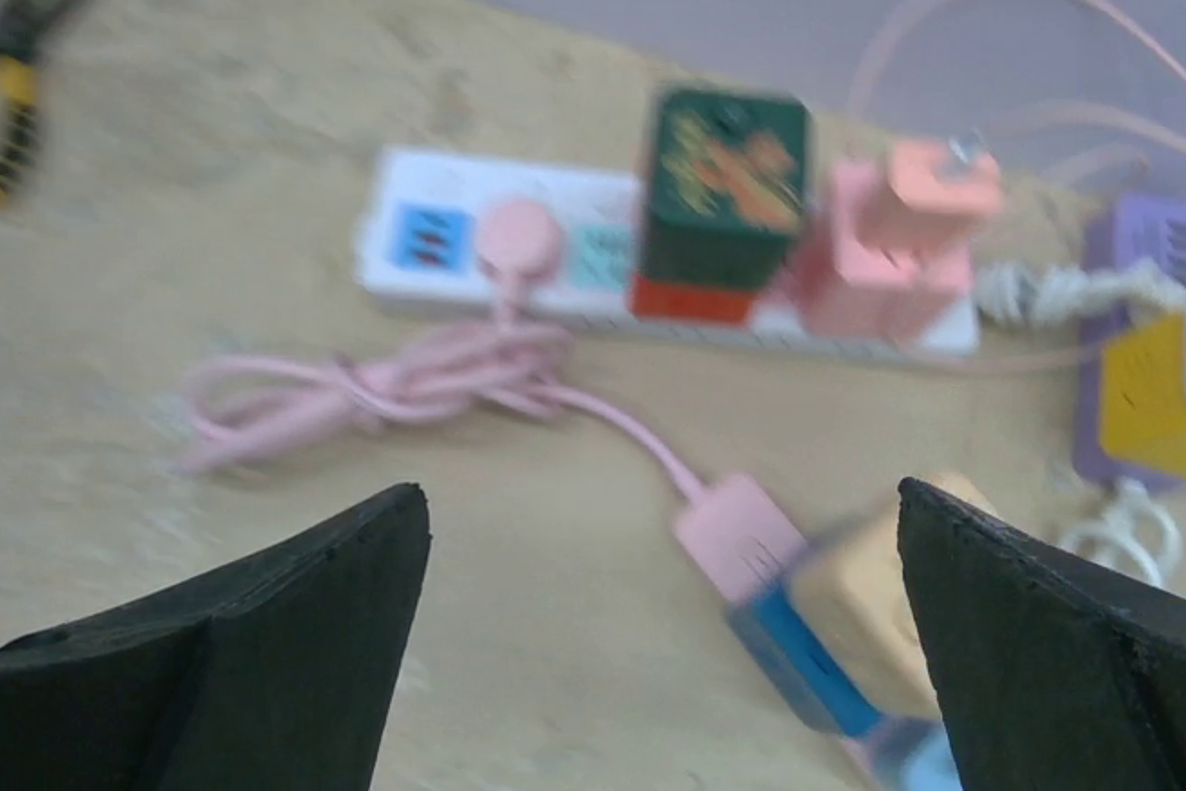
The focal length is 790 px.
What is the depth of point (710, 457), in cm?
38.3
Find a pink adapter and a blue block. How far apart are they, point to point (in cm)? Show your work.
Pink adapter: pixel (883, 262), depth ≈ 32.8 cm
Blue block: pixel (807, 678), depth ≈ 27.1 cm
Difference across the image ≈ 15.7 cm
Depth difference = 32.8 - 27.1 = 5.7 cm
Straight-line distance = √(difference across the image² + depth difference²) = √(15.7² + 5.7²) = 16.7 cm
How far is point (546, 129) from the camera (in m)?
0.439
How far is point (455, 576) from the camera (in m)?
0.352
